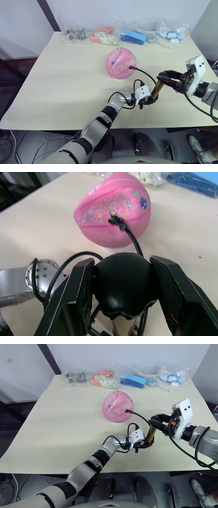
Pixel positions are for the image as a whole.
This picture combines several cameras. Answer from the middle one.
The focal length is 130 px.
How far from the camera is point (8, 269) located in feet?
0.696

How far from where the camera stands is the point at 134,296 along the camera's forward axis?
0.073 m

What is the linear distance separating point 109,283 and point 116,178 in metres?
0.232

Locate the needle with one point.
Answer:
(113, 219)

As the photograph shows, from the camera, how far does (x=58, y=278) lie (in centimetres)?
20.2

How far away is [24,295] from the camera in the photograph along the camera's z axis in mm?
211

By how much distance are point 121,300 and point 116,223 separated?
0.613 feet

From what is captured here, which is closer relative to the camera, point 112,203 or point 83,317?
point 83,317

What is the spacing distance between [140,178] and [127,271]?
19.75 inches

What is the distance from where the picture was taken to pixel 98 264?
3.70 inches

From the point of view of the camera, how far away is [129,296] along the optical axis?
2.86 inches

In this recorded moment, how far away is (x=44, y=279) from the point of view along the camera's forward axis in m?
0.210

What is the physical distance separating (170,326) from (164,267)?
0.031 metres

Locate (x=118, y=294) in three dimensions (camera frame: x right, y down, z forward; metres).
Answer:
(0.005, 0.022, 0.073)

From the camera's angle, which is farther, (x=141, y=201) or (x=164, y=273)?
(x=141, y=201)

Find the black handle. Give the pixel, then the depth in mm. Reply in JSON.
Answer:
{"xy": [124, 282], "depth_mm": 76}

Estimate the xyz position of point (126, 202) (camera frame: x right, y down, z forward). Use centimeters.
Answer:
(3.2, -9.4, 24.3)

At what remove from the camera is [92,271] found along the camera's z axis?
0.300ft

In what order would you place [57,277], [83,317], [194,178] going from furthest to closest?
[194,178]
[57,277]
[83,317]
